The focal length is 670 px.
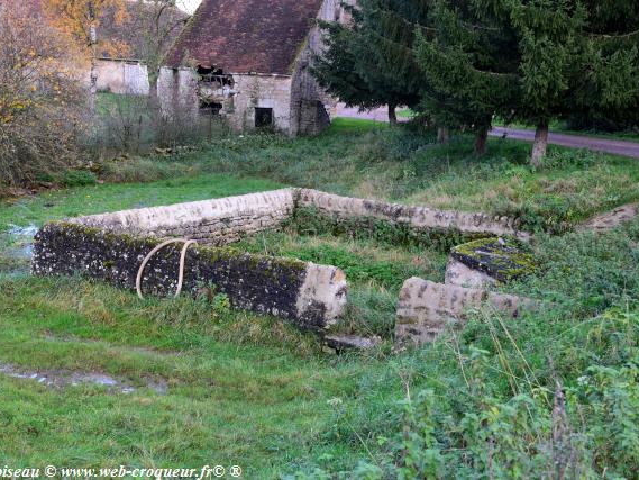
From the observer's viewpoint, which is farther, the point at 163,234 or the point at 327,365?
the point at 163,234

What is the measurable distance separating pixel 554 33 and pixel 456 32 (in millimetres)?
2456

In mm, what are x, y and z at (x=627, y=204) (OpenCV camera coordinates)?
(5833, -681, 12724)

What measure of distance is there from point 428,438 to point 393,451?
0.47 m

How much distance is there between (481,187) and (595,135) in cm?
1093

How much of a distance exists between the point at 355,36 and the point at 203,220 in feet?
41.8

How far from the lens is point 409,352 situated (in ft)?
24.6

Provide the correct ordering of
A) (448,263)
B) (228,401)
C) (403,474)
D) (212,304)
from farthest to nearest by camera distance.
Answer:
(448,263) > (212,304) > (228,401) > (403,474)

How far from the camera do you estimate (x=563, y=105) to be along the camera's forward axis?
15341 millimetres

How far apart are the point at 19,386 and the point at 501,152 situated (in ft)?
49.5

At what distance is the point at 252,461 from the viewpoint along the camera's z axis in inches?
207

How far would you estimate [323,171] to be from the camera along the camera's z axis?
70.7ft

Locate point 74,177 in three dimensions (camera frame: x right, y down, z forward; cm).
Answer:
(-722, -186, 1979)

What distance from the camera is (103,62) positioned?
4246cm

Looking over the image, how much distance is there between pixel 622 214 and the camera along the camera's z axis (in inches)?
483

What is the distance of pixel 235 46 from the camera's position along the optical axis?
2922cm

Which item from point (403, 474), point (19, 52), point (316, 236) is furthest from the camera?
point (19, 52)

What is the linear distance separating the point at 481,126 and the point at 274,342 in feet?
38.4

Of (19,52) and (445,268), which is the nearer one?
(445,268)

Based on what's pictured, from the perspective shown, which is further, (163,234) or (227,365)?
(163,234)

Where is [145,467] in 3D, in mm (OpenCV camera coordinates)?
(-1294, 1687, 4987)

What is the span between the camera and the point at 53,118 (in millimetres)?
18666

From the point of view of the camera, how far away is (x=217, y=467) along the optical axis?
512 centimetres
